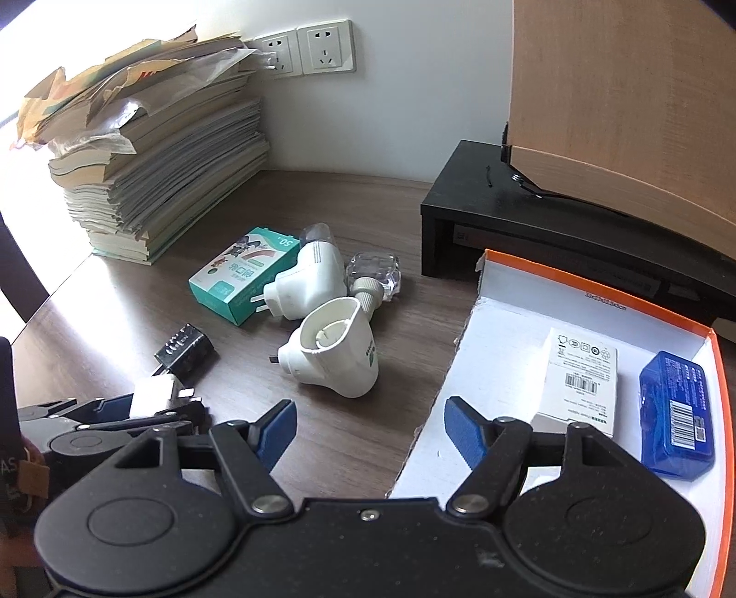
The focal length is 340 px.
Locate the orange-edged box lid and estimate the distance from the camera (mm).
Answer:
(598,285), 230 mm

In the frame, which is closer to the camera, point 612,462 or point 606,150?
point 612,462

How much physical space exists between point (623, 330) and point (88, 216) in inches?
25.83

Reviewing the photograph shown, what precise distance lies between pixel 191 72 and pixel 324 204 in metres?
0.267

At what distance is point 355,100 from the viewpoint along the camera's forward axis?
1.392 feet

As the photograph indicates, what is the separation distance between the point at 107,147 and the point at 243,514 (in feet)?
1.270

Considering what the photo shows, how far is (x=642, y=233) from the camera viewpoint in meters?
0.230

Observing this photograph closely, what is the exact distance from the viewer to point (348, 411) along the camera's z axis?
23.6 cm

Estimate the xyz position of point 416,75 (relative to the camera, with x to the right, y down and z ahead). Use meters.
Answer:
(0.063, -0.327, 0.365)

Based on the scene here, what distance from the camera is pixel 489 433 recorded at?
9.3cm

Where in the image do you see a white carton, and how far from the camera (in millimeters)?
(579, 377), 200 millimeters

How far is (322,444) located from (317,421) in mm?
18

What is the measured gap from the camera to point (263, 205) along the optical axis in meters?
0.461

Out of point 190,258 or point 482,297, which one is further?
point 190,258

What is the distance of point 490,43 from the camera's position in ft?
0.968

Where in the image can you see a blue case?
[676, 414]

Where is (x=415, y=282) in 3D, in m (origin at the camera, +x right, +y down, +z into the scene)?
(0.044, -0.038, 0.320)

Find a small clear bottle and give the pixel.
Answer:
(374, 272)

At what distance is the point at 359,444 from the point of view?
0.716ft

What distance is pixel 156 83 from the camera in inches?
10.87

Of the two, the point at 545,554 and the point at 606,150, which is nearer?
the point at 545,554
